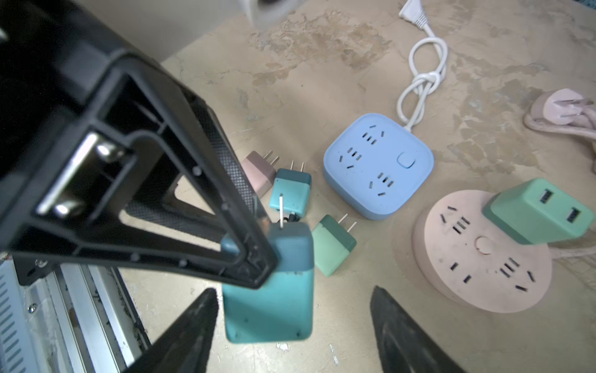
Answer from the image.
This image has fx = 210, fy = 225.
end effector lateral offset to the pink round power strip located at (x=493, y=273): right 6.8in
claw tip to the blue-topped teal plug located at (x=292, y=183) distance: 5.9in
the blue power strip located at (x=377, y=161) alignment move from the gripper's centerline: right 3.6in, up 0.2in
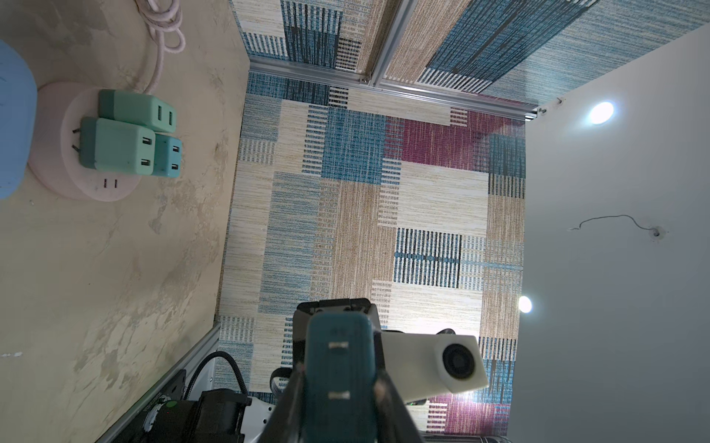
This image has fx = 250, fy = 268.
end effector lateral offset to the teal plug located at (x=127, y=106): left 7.5in
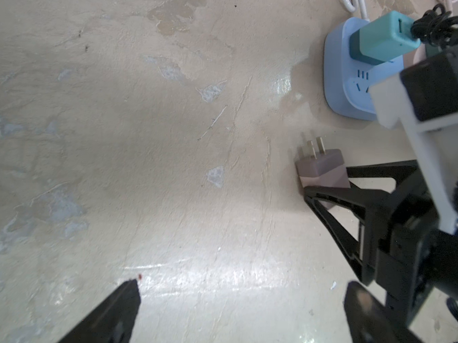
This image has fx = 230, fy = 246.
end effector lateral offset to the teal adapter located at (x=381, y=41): right 5.1in
